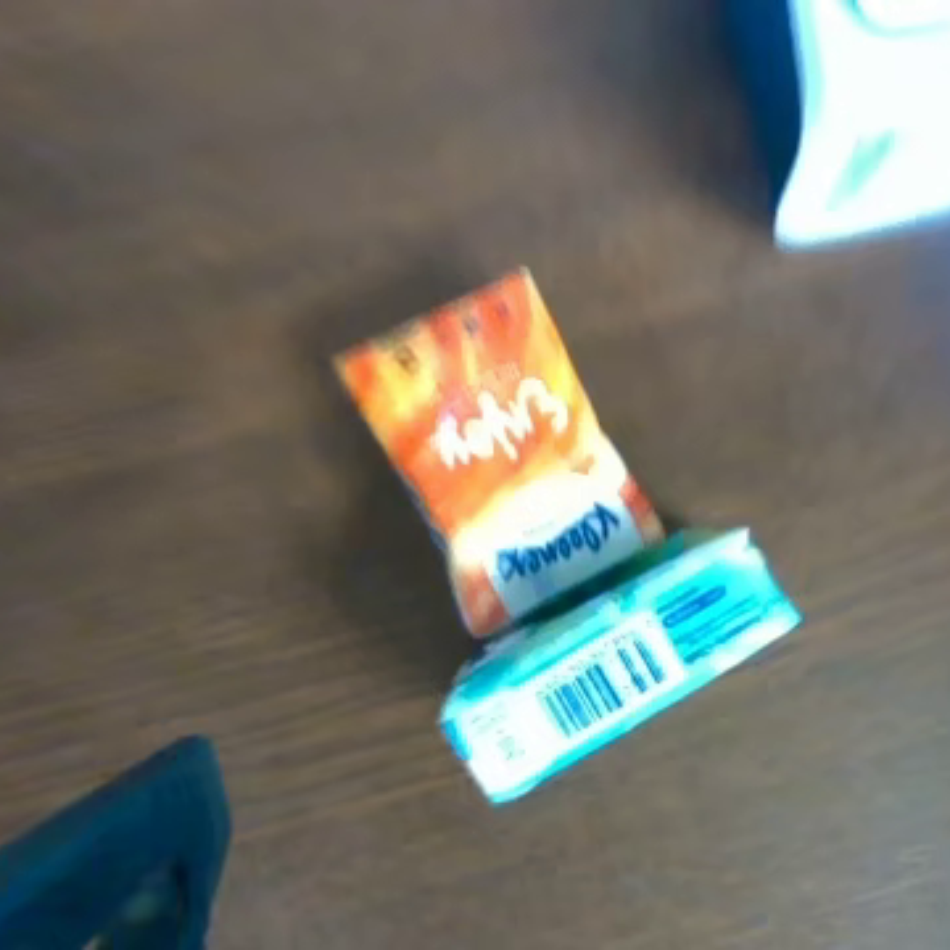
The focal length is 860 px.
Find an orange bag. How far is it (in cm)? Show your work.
Pixel: (460, 381)
Opposite edges: (430, 312), (569, 585)
Apparent size = sqrt((569 - 430)^2 + (585 - 312)^2) = 306 px
True size: about 7.4 cm
Distance from the camera = focal length * true size / apparent size = 860 * 7.4 / 306 = 20.8 cm
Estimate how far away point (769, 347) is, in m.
0.243
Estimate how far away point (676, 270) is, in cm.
24.4
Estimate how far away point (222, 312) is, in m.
0.236
